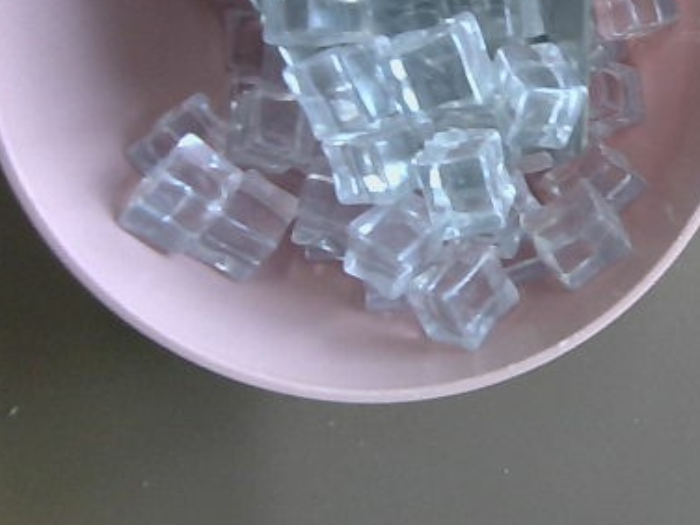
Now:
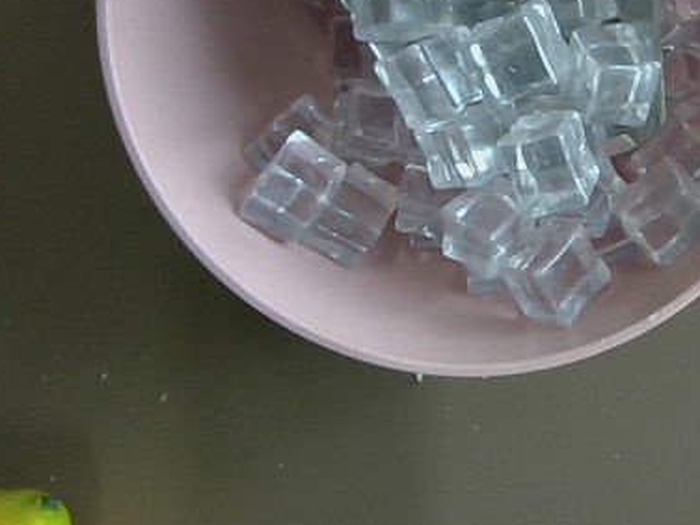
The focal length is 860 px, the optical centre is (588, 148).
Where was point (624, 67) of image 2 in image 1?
[550, 91]
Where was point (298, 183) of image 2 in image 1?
[188, 191]
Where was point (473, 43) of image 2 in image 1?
[395, 57]
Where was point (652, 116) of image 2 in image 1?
[573, 139]
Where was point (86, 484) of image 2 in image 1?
out of view
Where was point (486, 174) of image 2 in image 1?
[398, 190]
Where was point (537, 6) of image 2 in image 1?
[464, 23]
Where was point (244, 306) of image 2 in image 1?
[113, 313]
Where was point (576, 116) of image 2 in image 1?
[496, 136]
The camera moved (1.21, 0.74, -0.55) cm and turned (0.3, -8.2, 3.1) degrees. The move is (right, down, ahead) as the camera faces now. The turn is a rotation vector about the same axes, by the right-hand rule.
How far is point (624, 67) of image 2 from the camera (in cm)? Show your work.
Same point in image 1: (550, 91)
Lens distortion: small
Without the rotation = (550, 91) rotated by (-0.3, 8.2, -3.1) degrees = (670, 94)
Parallax in x = 670 - 624 = 46 px
Pixels from centre = 670 - 588 = 82 px
Depth = (focal length * move right - pixels from centre * move ahead) / parallax = (860 * 1.21 - 82 * (-0.55)) / 46 = (1040.6 - (-45.1)) / 46 = 1085.7 / 46 = 23.6 cm
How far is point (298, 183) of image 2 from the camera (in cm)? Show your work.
Same point in image 1: (188, 191)
Lens distortion: small
Without the rotation = (188, 191) rotated by (-0.3, 8.2, -3.1) degrees = (332, 210)
Parallax in x = 332 - 298 = 34 px
Pixels from centre = 332 - 588 = -256 px
Depth = (focal length * move right - pixels from centre * move ahead) / parallax = (860 * 1.21 - (-256) * (-0.55)) / 34 = (1040.6 - 140.8) / 34 = 899.8 / 34 = 26.5 cm
